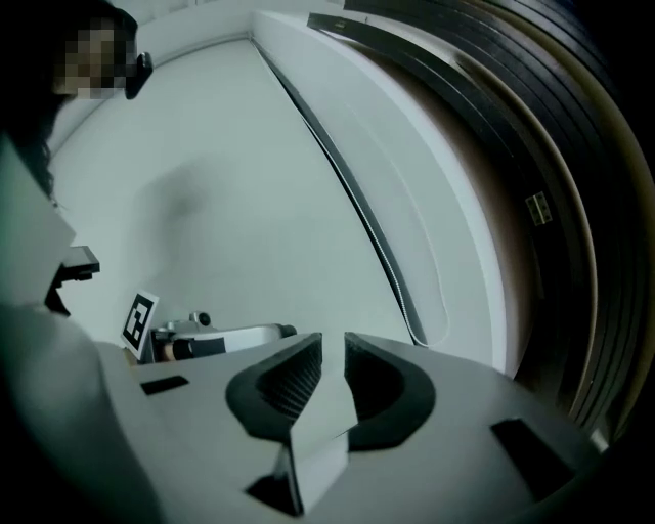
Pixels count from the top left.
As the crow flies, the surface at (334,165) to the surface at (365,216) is 19.2 centimeters.
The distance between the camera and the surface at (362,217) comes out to 43.6 centimeters.
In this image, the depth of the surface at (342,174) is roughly 43.6 centimeters.
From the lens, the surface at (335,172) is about 43.7 centimeters away.
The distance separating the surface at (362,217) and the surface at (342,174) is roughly 14.9 centimeters.
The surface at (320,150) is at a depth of 43.7 centimeters.
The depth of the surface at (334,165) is 43.8 centimeters.
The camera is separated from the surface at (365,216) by 43.6 centimeters.
